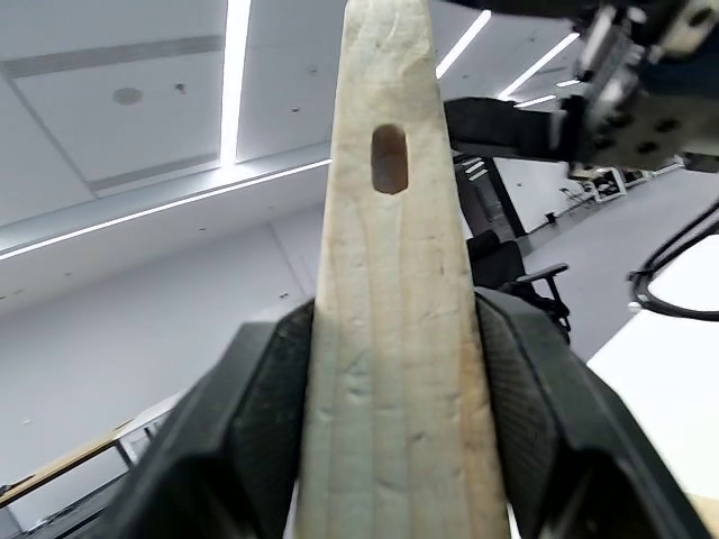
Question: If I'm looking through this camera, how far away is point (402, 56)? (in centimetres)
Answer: 11.3 centimetres

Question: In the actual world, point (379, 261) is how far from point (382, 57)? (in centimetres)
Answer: 7.5 centimetres

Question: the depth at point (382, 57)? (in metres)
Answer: 0.114 metres

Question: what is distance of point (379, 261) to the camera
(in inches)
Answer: 3.4 inches

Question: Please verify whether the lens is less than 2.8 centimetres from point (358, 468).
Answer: No

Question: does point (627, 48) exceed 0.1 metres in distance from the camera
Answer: Yes

